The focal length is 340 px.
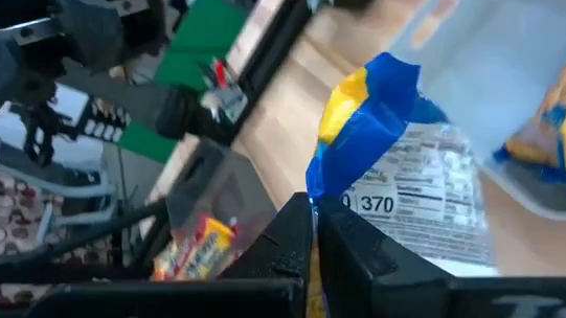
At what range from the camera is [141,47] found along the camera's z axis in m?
0.229

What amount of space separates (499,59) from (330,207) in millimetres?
302

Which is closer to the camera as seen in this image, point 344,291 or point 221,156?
point 344,291

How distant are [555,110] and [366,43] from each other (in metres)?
0.252

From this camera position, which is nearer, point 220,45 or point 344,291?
point 344,291

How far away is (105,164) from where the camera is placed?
2.550 m

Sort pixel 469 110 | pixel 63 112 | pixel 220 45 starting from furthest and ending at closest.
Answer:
1. pixel 63 112
2. pixel 220 45
3. pixel 469 110

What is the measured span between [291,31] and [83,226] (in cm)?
235.3

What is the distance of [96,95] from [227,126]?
0.204 meters

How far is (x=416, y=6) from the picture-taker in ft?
1.281

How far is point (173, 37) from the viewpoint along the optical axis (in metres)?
1.472

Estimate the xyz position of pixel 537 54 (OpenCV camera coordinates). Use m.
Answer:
(0.216, -0.088, 0.282)

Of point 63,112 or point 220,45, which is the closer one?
point 220,45

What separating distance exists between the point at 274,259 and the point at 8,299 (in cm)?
283.4

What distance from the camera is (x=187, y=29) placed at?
57.82 inches

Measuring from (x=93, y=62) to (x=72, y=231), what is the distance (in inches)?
102.14

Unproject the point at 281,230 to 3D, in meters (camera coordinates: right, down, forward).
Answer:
(0.000, 0.016, 0.078)

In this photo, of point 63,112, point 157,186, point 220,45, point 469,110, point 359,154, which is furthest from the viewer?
point 63,112

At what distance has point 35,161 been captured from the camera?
1467 millimetres

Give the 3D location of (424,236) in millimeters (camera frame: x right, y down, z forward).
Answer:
(46, 25, 110)

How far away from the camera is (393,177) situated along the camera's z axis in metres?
0.118

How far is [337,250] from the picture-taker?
77 mm

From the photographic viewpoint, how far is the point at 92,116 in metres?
1.688
